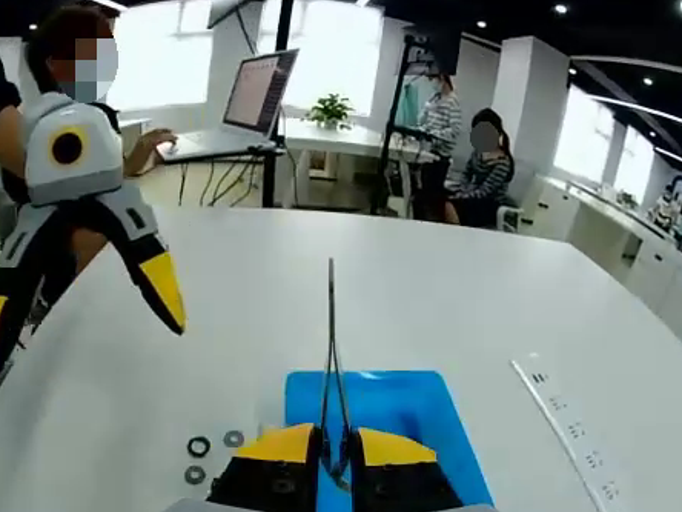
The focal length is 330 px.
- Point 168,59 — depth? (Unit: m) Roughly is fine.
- Roughly 3.34m.
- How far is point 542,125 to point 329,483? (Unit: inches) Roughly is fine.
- Roughly 170in.
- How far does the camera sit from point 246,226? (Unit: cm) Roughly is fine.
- Roughly 57cm.
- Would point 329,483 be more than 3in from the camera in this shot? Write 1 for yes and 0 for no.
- 1
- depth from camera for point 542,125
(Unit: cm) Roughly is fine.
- Roughly 321cm.
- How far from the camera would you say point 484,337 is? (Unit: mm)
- Roughly 366mm.
